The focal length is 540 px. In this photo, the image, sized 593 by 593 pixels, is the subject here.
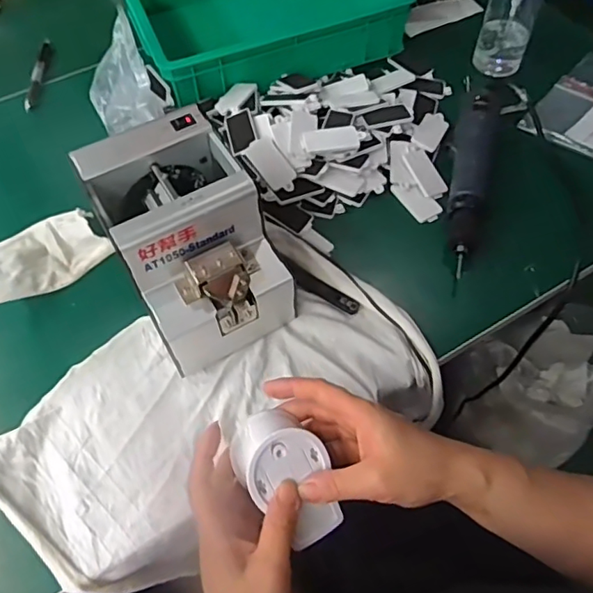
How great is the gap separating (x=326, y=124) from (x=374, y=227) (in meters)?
0.133

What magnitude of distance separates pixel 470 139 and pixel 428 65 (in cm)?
18.0

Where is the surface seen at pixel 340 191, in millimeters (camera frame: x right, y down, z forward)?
(49, -118, 612)

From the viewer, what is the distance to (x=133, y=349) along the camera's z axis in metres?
0.531

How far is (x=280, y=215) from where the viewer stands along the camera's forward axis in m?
0.597

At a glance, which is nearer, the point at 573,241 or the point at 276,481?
the point at 276,481

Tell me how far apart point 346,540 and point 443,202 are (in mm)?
414

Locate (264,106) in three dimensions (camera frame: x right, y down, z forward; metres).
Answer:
(-0.040, -0.234, 0.670)

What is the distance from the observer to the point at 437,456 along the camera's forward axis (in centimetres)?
38.7

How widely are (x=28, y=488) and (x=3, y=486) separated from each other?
0.062ft

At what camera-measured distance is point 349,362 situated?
0.521 metres

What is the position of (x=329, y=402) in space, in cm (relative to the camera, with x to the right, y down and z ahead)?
(2.5, 8.0, 40.9)

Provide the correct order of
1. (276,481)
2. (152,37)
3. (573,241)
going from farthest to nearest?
(152,37) > (573,241) > (276,481)

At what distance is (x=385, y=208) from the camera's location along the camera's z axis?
24.40 inches

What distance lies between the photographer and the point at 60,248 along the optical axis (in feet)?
1.944

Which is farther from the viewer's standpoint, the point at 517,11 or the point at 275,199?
the point at 517,11

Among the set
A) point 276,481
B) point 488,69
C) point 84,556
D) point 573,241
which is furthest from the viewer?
point 488,69

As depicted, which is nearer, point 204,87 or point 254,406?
point 254,406

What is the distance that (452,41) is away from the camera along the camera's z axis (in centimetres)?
71.4

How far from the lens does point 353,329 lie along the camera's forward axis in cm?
53.2

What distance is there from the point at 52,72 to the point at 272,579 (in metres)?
0.722

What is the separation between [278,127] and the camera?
618 millimetres

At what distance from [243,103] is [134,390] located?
13.98 inches
